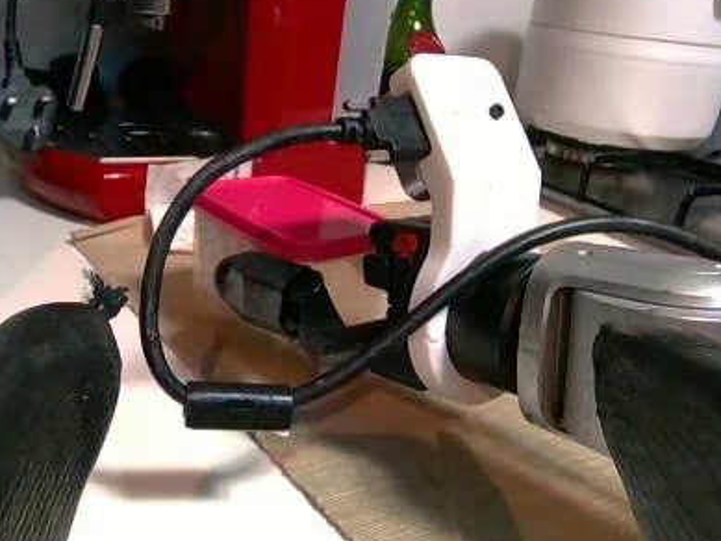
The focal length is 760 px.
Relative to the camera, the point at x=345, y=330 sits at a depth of twenty-six centimetres.
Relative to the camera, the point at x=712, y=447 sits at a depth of eight centimetres.
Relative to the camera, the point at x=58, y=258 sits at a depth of thirty-nine centimetres.
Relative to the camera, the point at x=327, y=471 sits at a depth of twenty-five centimetres.
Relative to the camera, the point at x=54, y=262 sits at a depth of thirty-nine centimetres.
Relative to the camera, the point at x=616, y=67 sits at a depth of sixty-five centimetres.
